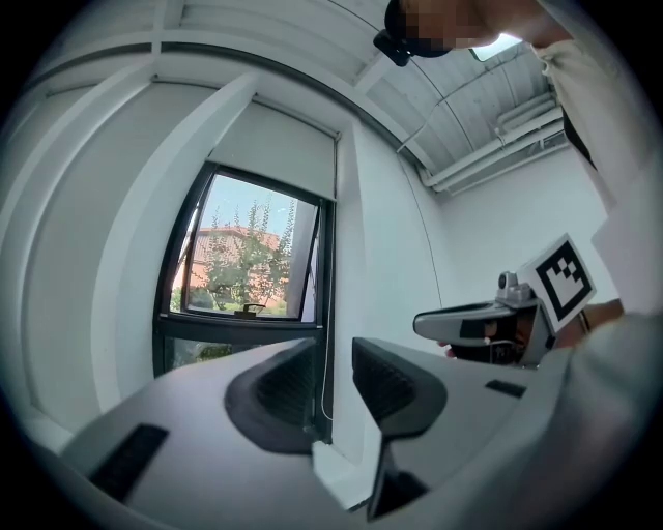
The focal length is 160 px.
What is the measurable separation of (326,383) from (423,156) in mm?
2102

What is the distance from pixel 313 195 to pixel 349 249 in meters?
0.459

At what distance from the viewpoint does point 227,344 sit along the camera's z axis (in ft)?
1.679

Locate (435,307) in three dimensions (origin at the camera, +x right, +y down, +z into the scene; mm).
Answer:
(703, 303, 932)

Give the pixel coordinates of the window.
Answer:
(249, 263)

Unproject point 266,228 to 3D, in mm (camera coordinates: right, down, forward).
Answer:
(-380, -206, 854)

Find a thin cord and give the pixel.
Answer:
(324, 376)

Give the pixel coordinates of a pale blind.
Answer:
(279, 145)

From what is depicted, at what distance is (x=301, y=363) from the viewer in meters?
0.079

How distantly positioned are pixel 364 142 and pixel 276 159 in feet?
2.211

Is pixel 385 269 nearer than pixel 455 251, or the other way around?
pixel 385 269

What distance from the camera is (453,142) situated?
122.6 cm

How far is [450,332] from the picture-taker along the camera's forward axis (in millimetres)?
127

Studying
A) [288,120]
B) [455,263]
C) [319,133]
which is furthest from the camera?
[455,263]

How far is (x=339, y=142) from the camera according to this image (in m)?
1.083

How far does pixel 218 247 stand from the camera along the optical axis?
712 mm

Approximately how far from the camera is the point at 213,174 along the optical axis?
2.082 feet

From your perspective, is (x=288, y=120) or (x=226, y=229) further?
(x=288, y=120)

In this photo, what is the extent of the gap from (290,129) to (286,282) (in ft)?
3.394

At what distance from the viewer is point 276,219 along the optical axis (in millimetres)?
883
